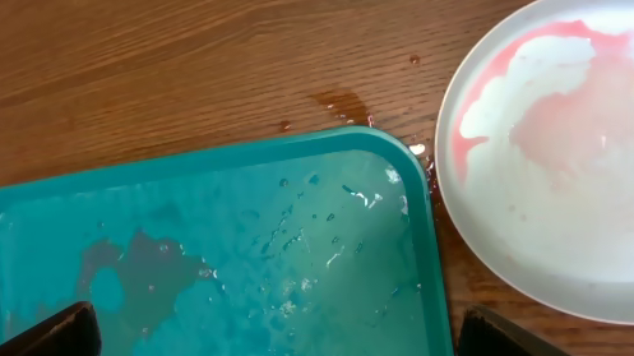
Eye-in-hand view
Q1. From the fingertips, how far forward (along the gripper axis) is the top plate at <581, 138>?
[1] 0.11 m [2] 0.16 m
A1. [2]

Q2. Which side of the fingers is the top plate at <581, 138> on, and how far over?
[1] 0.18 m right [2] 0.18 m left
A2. [1]

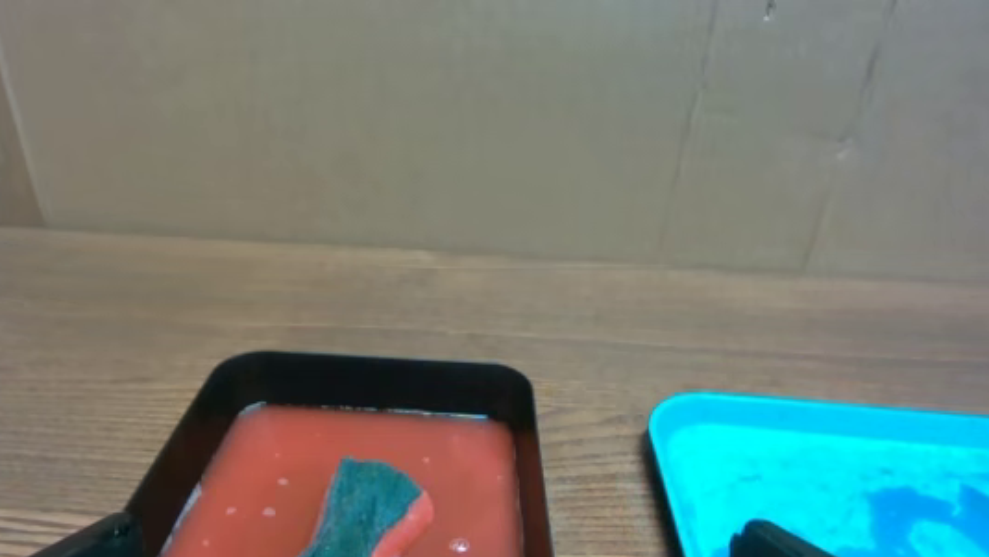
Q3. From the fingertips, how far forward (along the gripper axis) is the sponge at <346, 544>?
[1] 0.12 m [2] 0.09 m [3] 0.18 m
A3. [1]

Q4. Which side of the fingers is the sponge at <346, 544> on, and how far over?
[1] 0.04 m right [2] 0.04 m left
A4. [2]

